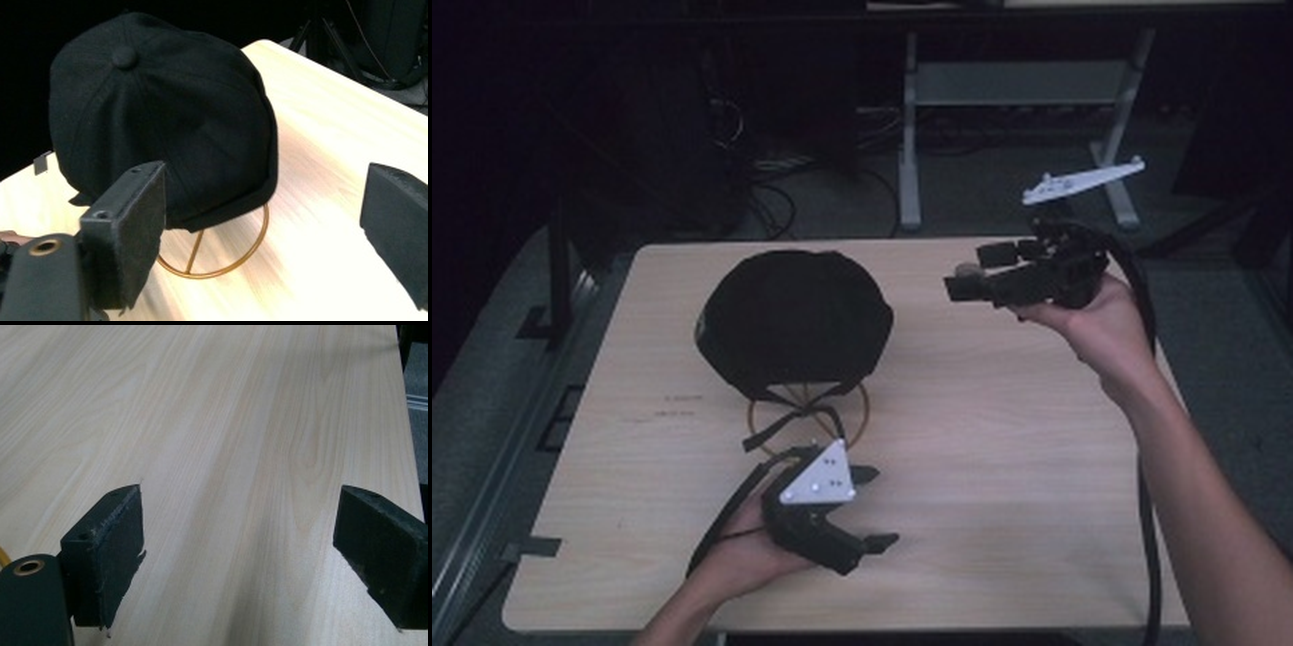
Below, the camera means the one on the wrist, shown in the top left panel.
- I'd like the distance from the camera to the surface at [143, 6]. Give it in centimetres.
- That's 109.4 cm.
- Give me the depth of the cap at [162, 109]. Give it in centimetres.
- About 19.3 cm from the camera.
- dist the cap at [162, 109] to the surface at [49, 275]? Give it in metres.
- It comes to 0.147 m.
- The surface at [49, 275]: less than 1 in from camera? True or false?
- False
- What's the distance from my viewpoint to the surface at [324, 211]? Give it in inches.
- It's 14.0 in away.
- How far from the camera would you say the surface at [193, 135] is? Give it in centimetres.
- It's 20.2 cm away.
